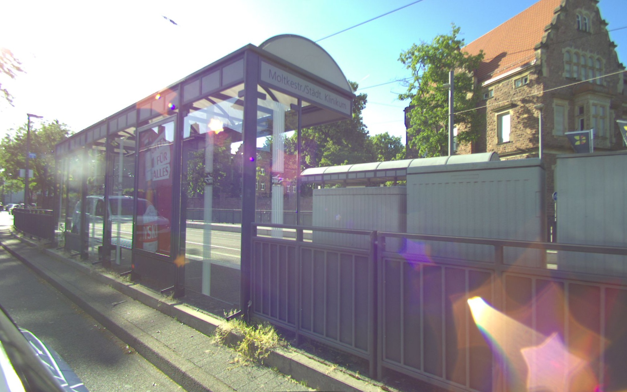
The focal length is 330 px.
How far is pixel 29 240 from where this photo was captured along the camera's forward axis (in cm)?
1062

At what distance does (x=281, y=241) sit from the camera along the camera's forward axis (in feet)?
46.4

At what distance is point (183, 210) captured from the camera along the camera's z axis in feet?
13.4

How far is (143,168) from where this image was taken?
4779 millimetres

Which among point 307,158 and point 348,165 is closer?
point 348,165

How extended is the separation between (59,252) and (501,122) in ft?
103

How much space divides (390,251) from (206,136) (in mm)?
9091

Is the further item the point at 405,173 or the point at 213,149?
the point at 405,173

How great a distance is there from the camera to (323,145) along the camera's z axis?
4448cm

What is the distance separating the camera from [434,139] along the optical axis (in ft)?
86.1

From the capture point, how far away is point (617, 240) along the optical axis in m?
1.48

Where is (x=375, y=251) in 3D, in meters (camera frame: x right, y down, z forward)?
(2.31, 1.89, 11.33)

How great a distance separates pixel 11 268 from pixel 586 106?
34.0 metres

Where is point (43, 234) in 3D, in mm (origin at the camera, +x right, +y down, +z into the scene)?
(-7687, 1111, 9443)

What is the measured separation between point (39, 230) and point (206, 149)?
954 cm

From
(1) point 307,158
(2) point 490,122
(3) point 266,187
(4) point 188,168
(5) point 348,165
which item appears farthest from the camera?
(1) point 307,158

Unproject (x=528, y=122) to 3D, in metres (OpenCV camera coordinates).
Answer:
(17.34, -5.57, 25.69)

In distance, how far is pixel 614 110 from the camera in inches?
1069

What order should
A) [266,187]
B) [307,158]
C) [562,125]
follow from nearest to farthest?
1. [562,125]
2. [266,187]
3. [307,158]

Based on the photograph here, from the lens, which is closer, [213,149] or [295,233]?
[213,149]

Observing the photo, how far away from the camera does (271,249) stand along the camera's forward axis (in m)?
11.5

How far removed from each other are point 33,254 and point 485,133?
3213 cm

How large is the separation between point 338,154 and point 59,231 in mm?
32946
